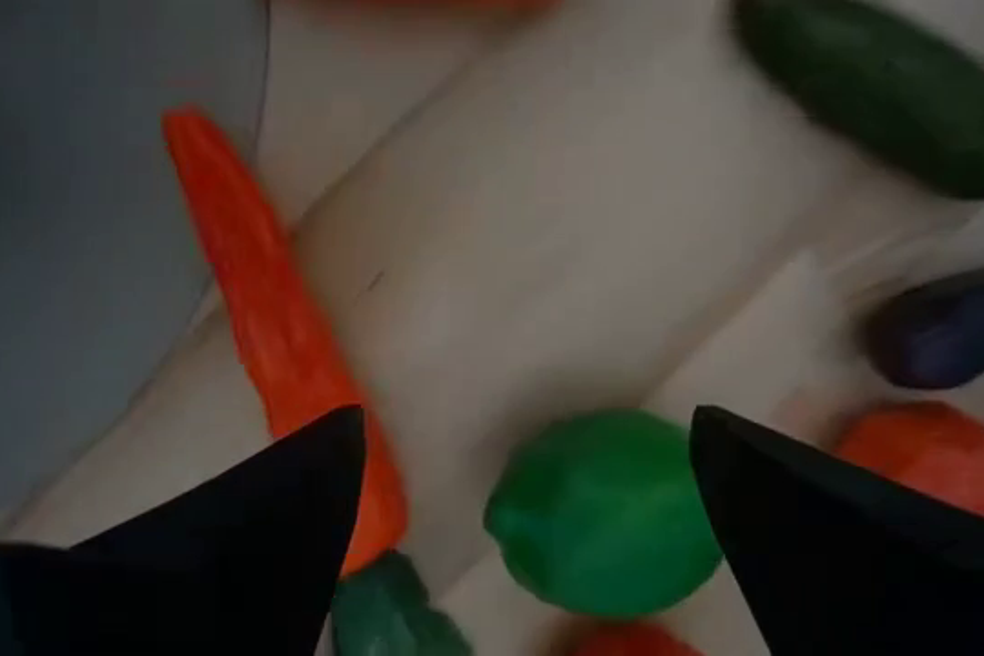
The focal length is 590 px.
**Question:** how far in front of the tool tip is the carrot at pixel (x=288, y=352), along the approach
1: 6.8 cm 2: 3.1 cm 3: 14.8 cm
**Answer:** 1: 6.8 cm

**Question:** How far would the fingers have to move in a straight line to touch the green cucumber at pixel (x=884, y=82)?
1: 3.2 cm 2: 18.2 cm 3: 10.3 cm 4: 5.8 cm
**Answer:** 2: 18.2 cm

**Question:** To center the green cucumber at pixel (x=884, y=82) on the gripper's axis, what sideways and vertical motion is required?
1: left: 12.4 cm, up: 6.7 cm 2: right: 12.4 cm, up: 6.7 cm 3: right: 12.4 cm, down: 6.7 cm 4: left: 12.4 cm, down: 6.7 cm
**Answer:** 2: right: 12.4 cm, up: 6.7 cm

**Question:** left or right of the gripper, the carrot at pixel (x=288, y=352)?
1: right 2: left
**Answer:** 2: left

